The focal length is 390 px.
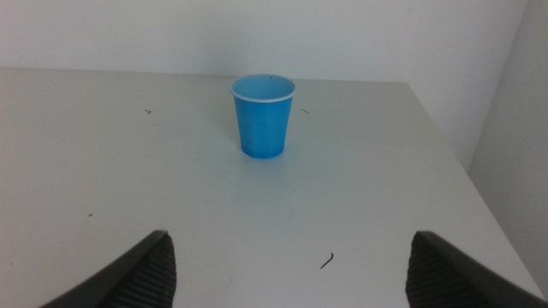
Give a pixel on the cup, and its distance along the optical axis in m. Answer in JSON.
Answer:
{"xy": [263, 115], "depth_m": 0.391}

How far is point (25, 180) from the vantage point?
385mm

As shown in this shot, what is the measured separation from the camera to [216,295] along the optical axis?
11.10 inches

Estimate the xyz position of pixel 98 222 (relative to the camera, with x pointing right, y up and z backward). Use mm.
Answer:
(-155, -61, -343)

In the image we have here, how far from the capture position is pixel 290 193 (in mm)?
389

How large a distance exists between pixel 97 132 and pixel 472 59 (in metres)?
0.559

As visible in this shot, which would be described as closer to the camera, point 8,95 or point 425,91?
point 8,95

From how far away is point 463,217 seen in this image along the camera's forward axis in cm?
36.8

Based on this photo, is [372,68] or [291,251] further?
[372,68]

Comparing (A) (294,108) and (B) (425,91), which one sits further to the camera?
(B) (425,91)

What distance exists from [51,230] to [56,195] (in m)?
0.048

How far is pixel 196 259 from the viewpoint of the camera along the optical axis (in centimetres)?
31.0

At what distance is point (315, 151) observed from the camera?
0.462m

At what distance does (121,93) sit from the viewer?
56.6 centimetres

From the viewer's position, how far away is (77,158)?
42.2 centimetres

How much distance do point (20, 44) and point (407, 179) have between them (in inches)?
23.73

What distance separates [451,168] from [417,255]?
36.6 cm

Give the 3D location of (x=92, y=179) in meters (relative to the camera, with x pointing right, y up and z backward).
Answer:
(-0.183, -0.026, -0.394)
